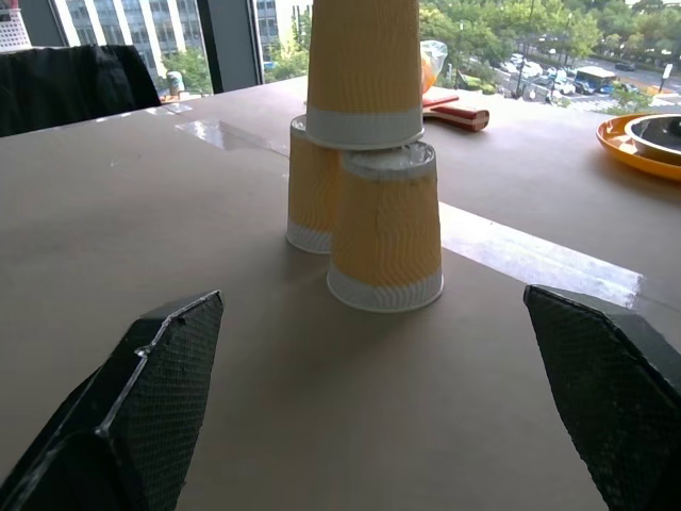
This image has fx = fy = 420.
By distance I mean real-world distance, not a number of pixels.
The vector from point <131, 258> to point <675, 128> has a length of 56 cm.
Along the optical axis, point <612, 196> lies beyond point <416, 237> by 13 cm.
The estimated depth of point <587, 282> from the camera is 25 cm.
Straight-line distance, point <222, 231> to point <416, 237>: 18 cm.
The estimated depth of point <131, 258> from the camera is 31 cm.
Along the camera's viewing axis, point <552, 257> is 28 cm out.
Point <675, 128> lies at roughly 45 cm from the camera.
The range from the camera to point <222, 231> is 34 cm.
